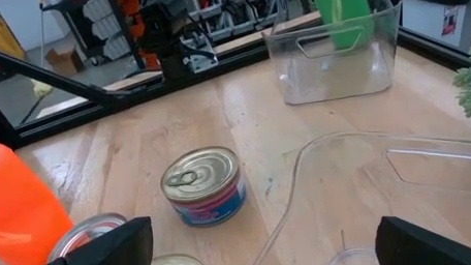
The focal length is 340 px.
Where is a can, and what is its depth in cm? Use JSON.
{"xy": [202, 184], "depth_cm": 32.6}
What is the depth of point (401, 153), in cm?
34.2
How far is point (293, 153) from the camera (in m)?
0.395
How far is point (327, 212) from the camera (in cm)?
30.9
